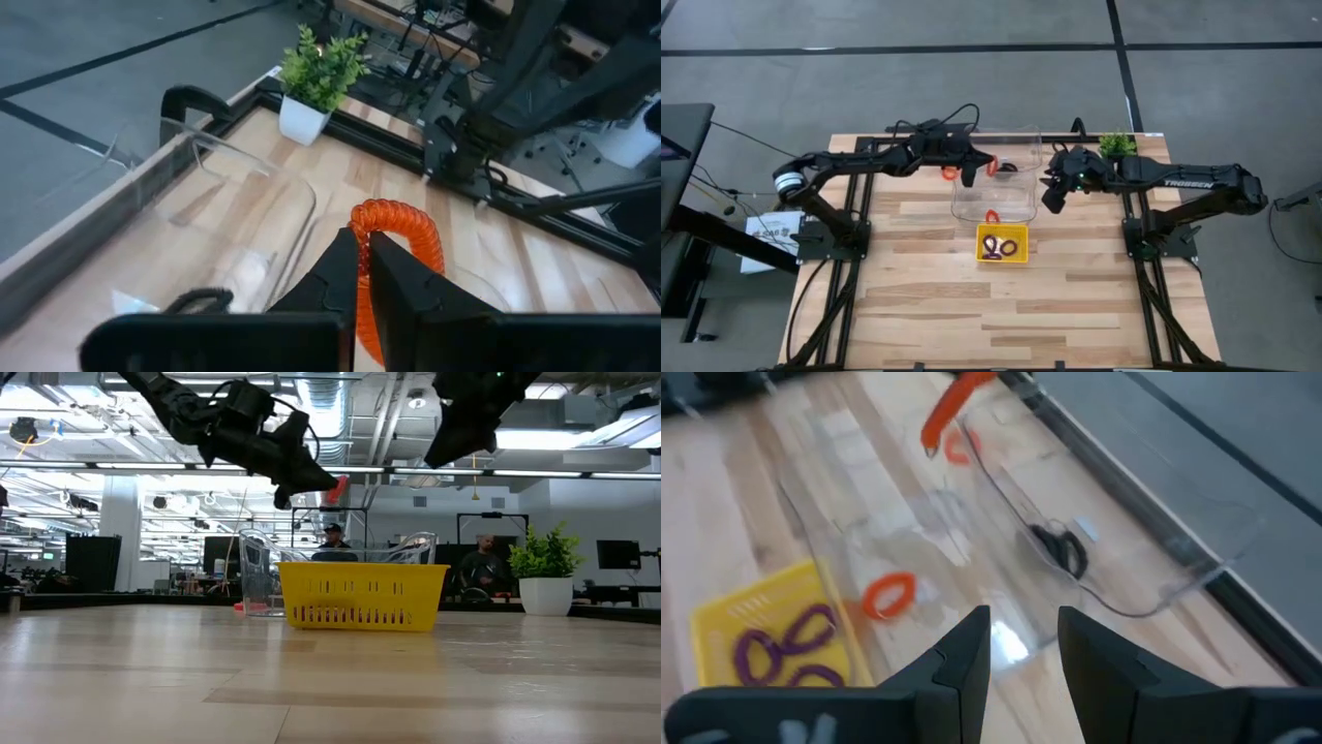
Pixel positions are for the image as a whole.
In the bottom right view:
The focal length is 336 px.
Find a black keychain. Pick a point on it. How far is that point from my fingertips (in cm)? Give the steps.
Where the fingertips would meet: at (1026, 617), depth ≈ 10.9 cm
Black keychain: at (1062, 550), depth ≈ 36.1 cm
Forward = object depth − fingertip depth = 36.1 − 10.9 = 25.2 cm
Right of the fingertips ≈ 6.4 cm
Down from the fingertips ≈ -3.0 cm
Total distance = √(forward² + right² + down²) = √(25.2² + 6.4² + (-3.0)²) = 26.2 cm
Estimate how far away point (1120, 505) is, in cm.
40.6
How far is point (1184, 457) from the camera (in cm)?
161.5
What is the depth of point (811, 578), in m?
0.312
